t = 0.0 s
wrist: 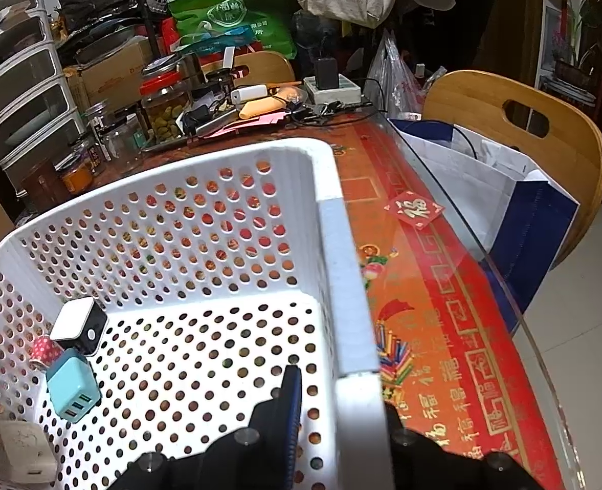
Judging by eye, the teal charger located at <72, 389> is 6.8 inches from the camera.
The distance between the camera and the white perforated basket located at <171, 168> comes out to 7.2 inches.
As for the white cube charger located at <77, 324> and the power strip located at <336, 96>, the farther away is the power strip.
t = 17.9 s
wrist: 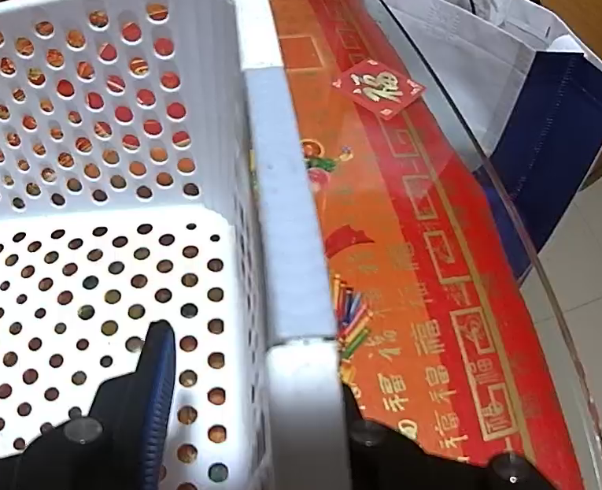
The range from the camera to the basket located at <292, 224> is 3.4 inches.
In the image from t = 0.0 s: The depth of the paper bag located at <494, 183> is 15.2 inches.
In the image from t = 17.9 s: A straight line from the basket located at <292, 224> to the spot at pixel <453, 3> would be 22.8 inches long.
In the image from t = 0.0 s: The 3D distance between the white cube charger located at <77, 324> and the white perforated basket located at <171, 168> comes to 6.4 inches.
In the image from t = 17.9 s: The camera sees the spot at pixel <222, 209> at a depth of 9.0 inches.
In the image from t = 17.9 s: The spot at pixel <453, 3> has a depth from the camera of 21.3 inches.
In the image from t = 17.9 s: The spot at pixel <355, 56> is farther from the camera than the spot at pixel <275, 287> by 10.5 inches.
